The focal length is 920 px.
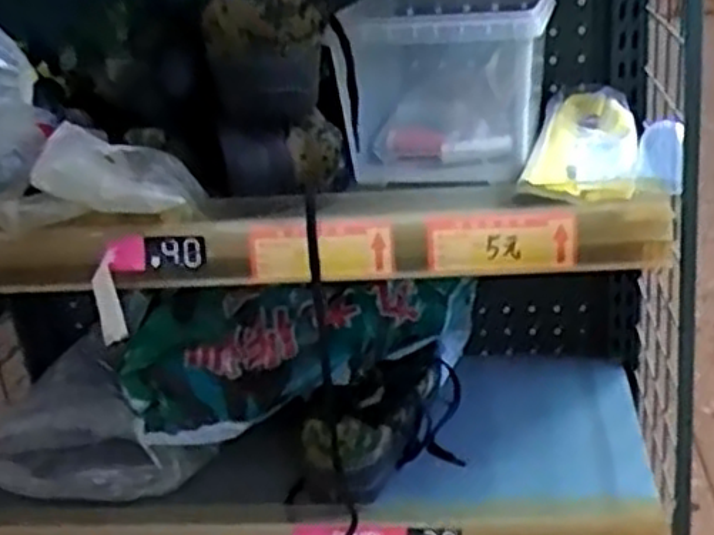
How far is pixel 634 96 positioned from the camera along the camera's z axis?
0.794 metres

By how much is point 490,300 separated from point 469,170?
254 millimetres

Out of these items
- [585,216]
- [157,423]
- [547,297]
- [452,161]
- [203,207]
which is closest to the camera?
[585,216]

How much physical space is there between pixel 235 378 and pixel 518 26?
1.283 feet

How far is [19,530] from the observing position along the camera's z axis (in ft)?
2.417

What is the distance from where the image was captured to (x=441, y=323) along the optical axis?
85.1cm

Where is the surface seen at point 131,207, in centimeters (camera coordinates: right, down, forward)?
(-14.7, -3.9, 61.5)

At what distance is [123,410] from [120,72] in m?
0.380

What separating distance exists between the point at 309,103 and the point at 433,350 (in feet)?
1.067

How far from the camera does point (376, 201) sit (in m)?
0.626

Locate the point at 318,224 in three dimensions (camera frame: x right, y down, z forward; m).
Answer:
(-0.025, -0.028, 0.609)

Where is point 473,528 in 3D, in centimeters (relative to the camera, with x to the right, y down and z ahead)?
(8.7, 19.5, 68.5)

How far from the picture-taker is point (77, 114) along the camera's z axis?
70.9cm

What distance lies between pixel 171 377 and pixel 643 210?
429 millimetres

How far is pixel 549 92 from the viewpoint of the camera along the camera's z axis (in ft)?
2.688

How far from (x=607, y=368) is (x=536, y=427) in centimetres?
13.0

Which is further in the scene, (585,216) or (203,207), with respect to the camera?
(203,207)

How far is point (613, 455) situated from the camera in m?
0.754

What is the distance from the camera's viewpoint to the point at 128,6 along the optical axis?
61.8 cm

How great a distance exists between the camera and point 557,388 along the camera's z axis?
86.2cm

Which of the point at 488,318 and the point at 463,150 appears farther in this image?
the point at 488,318

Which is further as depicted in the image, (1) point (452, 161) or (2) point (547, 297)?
(2) point (547, 297)

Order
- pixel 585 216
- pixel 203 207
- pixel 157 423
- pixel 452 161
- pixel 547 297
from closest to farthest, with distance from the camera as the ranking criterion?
pixel 585 216, pixel 203 207, pixel 452 161, pixel 157 423, pixel 547 297
